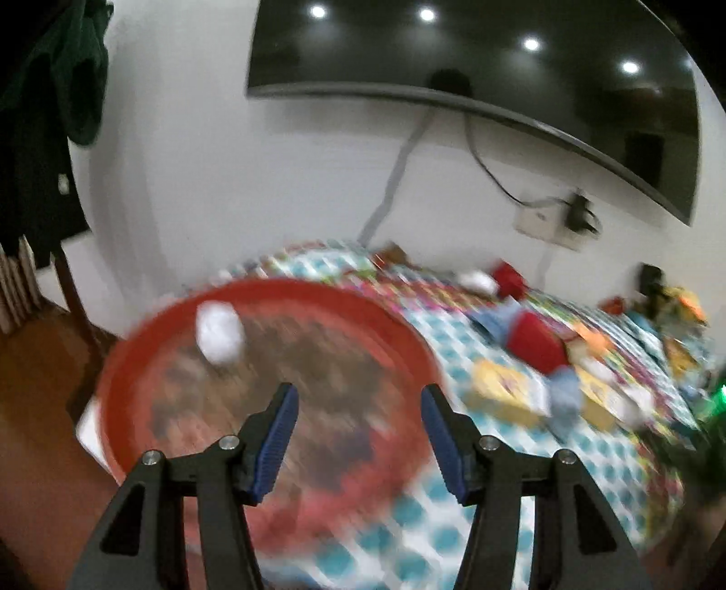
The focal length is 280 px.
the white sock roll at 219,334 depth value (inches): 9.9
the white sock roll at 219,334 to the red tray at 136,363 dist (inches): 4.4
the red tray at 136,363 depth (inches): 9.0
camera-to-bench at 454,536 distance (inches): 5.8
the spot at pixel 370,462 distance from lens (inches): 7.9
